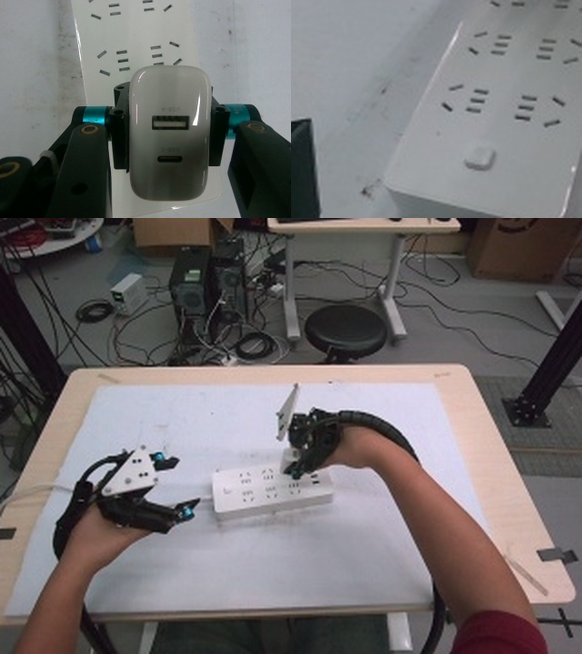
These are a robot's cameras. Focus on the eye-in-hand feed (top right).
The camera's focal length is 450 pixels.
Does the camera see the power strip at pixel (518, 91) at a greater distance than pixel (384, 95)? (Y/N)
N
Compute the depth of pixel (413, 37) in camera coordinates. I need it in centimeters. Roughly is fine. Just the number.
32
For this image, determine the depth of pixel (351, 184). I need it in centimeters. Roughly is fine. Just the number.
25
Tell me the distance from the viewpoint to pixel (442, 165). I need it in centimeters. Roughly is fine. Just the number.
21
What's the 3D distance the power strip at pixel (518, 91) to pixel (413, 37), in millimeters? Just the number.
119
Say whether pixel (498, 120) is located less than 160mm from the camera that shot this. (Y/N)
N
